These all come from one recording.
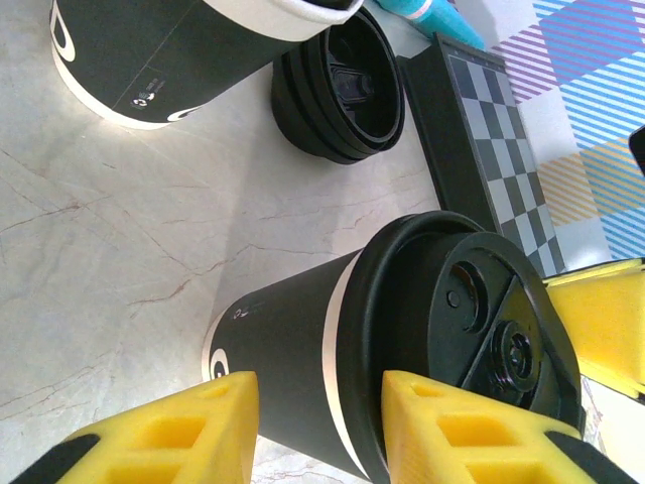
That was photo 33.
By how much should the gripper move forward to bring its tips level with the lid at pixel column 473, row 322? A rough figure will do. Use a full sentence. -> The approach-axis offset between the TCP and the lid at pixel column 473, row 322 is 2 cm.
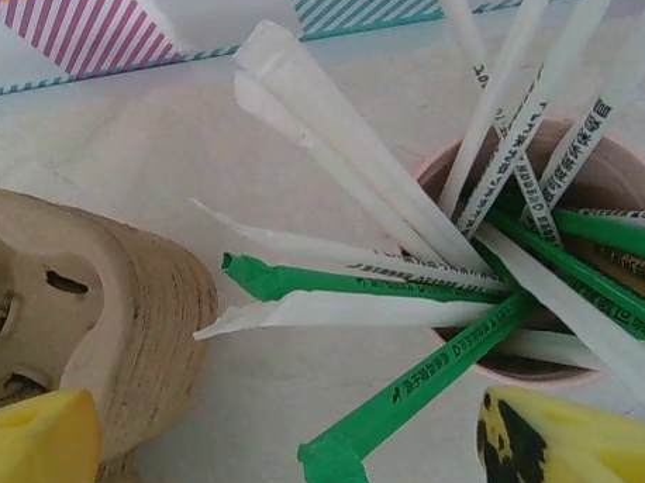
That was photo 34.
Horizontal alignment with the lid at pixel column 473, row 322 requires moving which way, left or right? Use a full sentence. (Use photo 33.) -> Horizontally, the lid at pixel column 473, row 322 is offset from the gripper to the right.
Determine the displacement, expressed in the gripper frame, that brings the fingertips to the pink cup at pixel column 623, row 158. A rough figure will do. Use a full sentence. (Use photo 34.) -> I can touch the pink cup at pixel column 623, row 158 with my fingertips by moving 12 cm to the right, 0 cm up and 11 cm forward.
